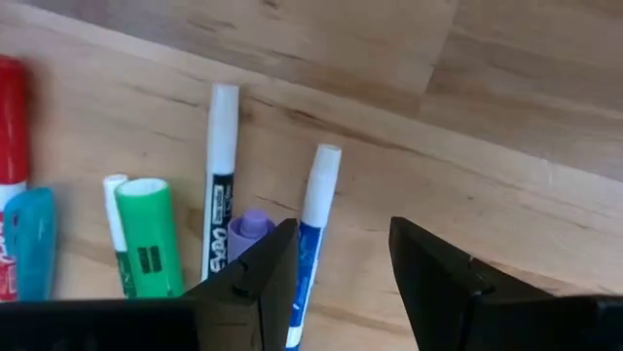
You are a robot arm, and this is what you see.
> left or right: gripper position relative to the white-barrelled marker at (219,175) in the image? Format: JSON
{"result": "right"}
> If you compare how far the purple marker at (247,234) and the green marker at (147,234) are from the gripper's fingertips, which one is farther? Format: JSON
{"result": "green marker"}
> Should the white-barrelled marker at (219,175) go down or up in the frame in order to reach the purple marker at (247,234)? Format: JSON
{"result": "down"}
